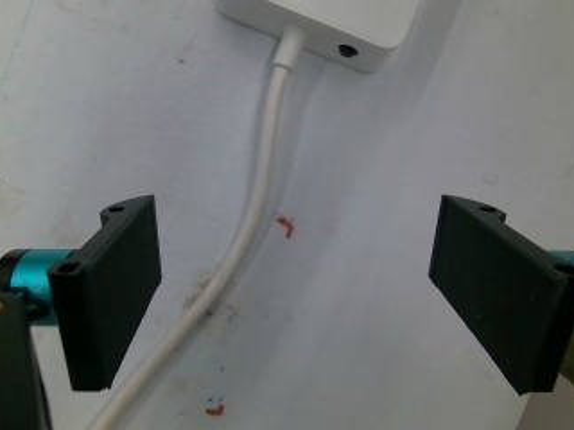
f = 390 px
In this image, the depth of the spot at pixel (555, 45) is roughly 19.8 cm.
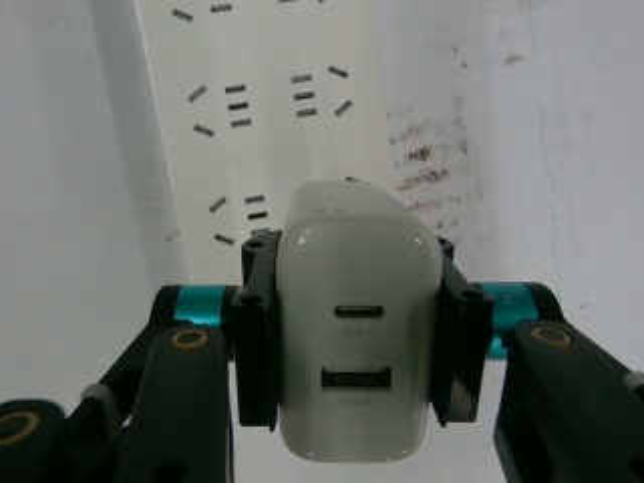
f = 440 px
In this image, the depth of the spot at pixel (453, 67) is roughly 20.0 cm.
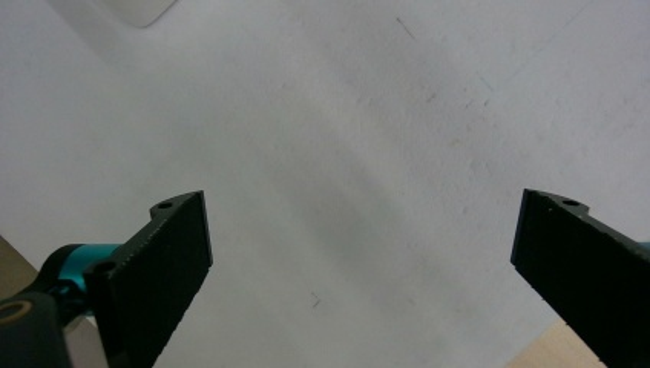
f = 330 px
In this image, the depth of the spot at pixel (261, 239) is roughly 18.3 cm.
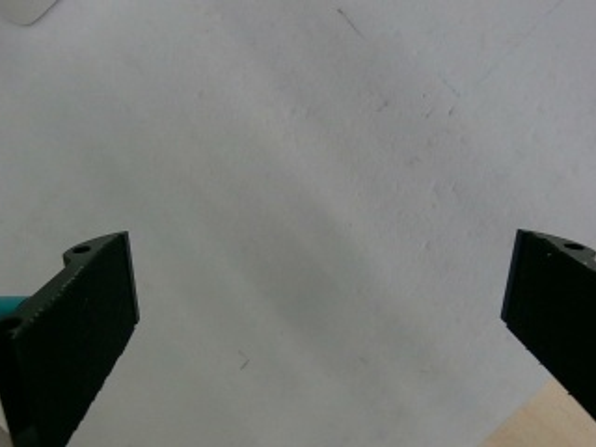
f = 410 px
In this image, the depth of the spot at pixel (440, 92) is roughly 18.1 cm.
